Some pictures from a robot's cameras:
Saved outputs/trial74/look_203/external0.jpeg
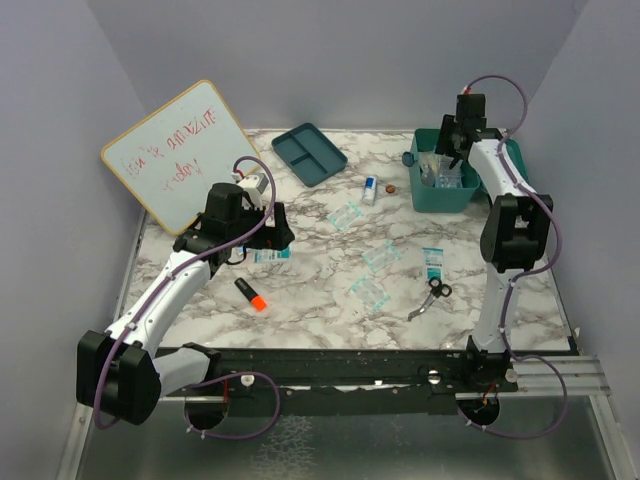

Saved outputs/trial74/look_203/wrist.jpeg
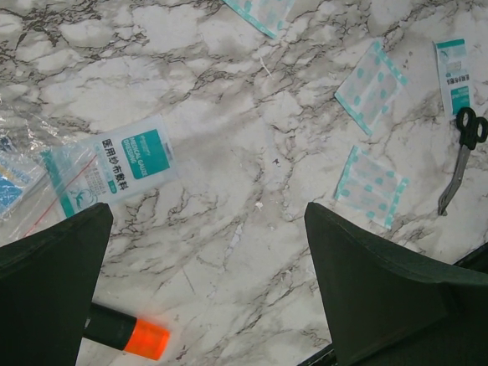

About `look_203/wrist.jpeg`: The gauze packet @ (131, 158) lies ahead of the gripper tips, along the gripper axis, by 4.1 inches.
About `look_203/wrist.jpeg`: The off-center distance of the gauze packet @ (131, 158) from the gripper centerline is 2.8 inches left.
